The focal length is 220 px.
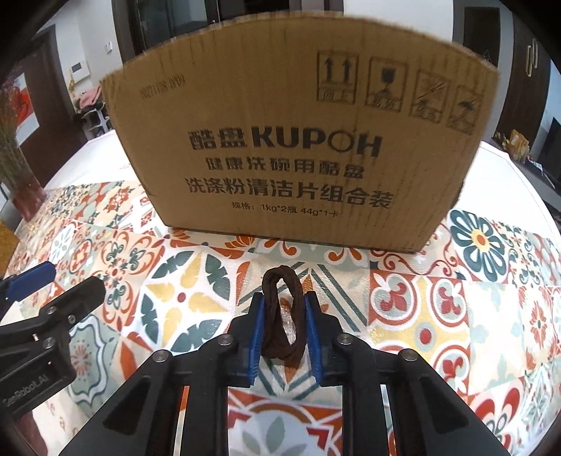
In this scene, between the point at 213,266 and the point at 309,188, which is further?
the point at 213,266

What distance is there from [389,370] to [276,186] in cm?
11.1

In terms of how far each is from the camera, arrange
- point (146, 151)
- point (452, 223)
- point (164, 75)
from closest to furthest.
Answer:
1. point (164, 75)
2. point (146, 151)
3. point (452, 223)

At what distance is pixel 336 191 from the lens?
0.397 ft

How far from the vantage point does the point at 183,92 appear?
82 millimetres

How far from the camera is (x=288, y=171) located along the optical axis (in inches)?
4.55

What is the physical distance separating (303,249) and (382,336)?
0.088m

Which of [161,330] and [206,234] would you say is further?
[206,234]

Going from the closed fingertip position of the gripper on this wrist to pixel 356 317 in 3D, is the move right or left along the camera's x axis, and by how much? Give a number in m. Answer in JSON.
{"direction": "right", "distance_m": 0.047}

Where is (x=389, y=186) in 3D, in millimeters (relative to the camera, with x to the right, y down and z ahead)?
(59, -31, 109)

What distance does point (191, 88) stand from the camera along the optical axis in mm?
80

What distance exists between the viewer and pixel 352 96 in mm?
75

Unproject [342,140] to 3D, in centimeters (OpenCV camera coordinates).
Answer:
(2.8, -4.9, 9.4)

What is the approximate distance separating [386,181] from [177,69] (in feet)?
0.408

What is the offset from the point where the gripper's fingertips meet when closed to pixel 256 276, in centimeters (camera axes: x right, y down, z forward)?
(-2.1, -1.0, 2.9)

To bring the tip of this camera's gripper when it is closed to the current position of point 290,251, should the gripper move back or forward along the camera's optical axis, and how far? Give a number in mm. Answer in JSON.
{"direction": "forward", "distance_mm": 40}

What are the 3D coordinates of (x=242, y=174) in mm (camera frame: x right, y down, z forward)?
(-25, -40, 123)

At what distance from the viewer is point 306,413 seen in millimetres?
98

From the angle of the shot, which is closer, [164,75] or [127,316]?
[164,75]

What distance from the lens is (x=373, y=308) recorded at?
136 millimetres

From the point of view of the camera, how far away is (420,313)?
0.422 feet

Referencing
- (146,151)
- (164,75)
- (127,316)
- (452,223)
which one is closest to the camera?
(164,75)

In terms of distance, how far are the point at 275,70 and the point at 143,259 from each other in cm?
18.7

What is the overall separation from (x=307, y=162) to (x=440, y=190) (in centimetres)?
8.1

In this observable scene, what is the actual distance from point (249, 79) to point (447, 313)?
0.644ft

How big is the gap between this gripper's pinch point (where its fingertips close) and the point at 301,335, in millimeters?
25

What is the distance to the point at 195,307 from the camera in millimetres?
145
